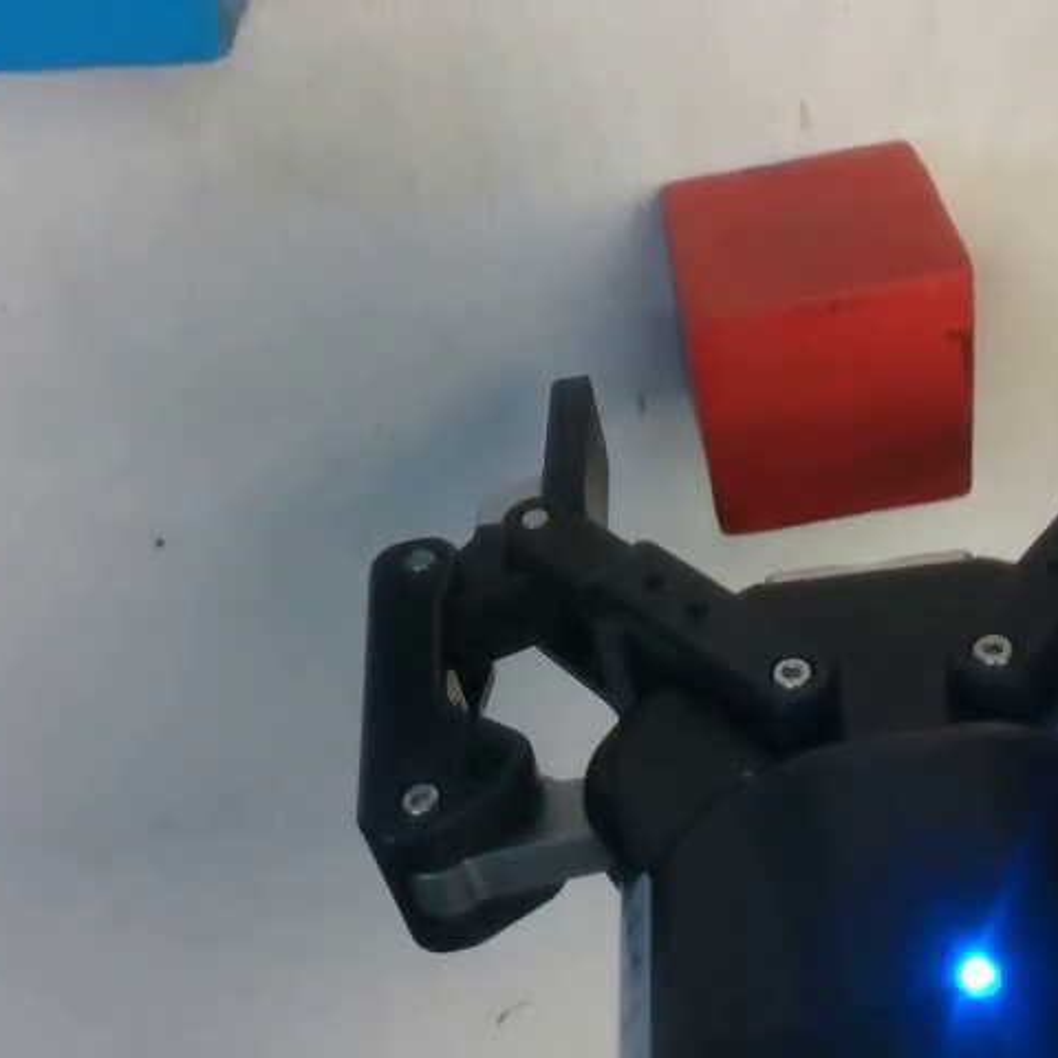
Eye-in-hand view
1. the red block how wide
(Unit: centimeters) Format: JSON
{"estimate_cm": 4.7}
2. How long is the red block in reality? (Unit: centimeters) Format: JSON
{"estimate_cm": 6.7}
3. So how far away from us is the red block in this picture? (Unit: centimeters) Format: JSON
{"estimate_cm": 22.0}
